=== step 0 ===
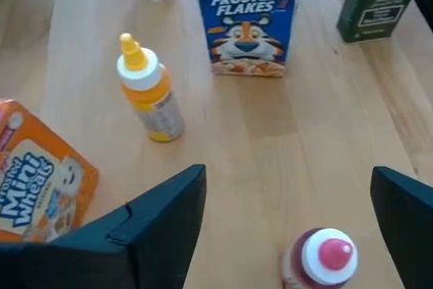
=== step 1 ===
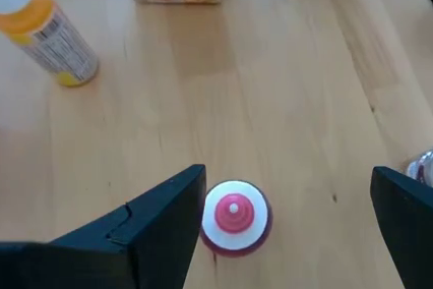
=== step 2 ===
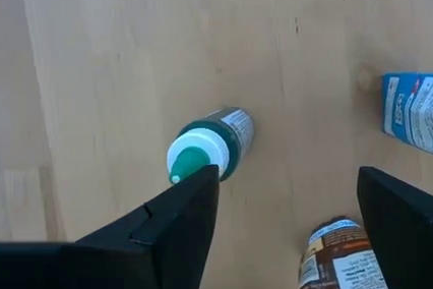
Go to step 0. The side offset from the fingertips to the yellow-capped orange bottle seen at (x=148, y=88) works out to 85 mm to the left.
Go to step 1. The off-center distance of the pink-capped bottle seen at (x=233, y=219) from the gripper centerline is 19 mm to the left.
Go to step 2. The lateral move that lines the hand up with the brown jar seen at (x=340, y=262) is 41 mm to the right.
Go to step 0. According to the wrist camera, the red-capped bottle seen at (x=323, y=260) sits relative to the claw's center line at 67 mm down.
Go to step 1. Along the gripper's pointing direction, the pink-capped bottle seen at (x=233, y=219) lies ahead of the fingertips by 10 mm.
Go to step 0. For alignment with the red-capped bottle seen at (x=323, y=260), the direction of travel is right.
